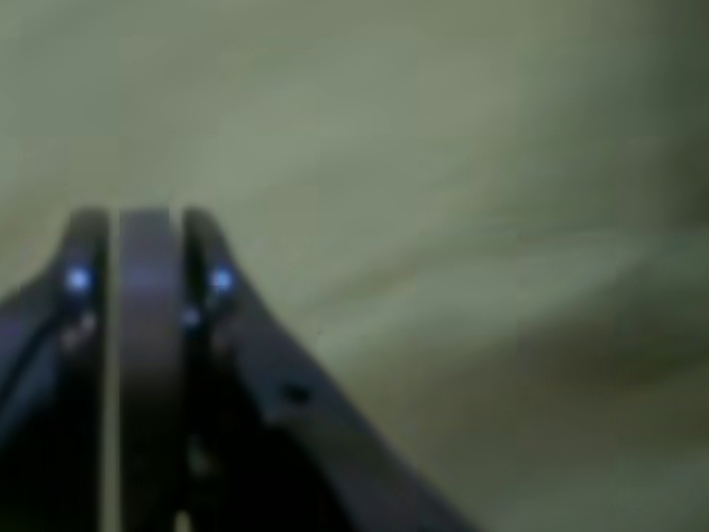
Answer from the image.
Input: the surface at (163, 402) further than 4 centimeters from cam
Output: yes
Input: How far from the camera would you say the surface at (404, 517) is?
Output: 7.0 centimeters, roughly.
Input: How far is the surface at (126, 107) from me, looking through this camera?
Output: Looks like 16.8 centimeters.
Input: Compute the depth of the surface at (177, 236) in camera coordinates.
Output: The surface at (177, 236) sits about 10.6 centimeters away.
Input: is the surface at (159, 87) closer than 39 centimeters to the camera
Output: yes
